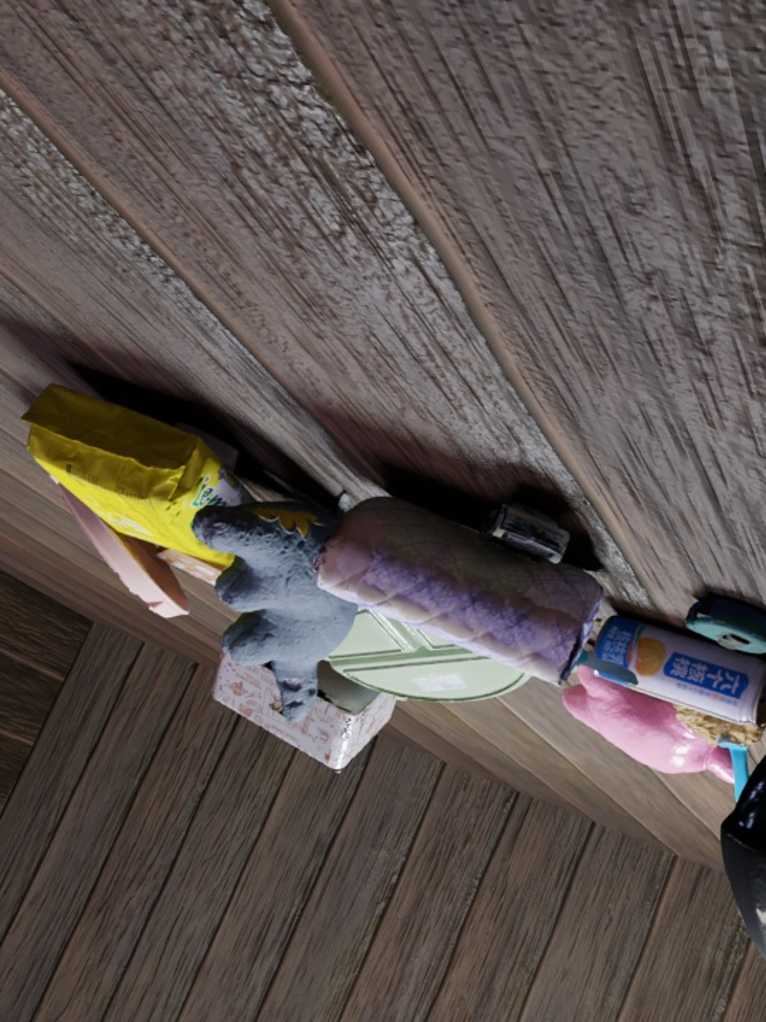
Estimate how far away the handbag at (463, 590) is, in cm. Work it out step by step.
Edges: (333, 533), (589, 636)
Actual size ≈ 20.0 cm
Size in pixels = √((589 − 333)² + (636 − 533)²) = 276 px
Focal length ≈ 1300 px
Distance from the camera = focal length × actual size / size in pixels = 1300 × 20.0 / 276 = 94.2 cm
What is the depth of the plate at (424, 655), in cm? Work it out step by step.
Edges: (354, 619), (524, 684)
Actual size ≈ 17.7 cm
Size in pixels = √((524 − 354)² + (684 − 619)²) = 182 px
Distance from the camera = focal length × actual size / size in pixels = 1300 × 17.7 / 182 = 126.4 cm
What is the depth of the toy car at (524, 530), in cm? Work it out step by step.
Edges: (490, 515), (568, 548)
Actual size ≈ 5.6 cm
Size in pixels = √((568 − 490)² + (548 − 515)²) = 85 px
Distance from the camera = focal length × actual size / size in pixels = 1300 × 5.6 / 85 = 85.6 cm
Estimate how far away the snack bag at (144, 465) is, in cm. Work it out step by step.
Edges: (22, 419), (238, 498)
Actual size ≈ 19.5 cm
Size in pixels = √((238 − 22)² + (498 − 419)²) = 230 px
Distance from the camera = focal length × actual size / size in pixels = 1300 × 19.5 / 230 = 110.2 cm
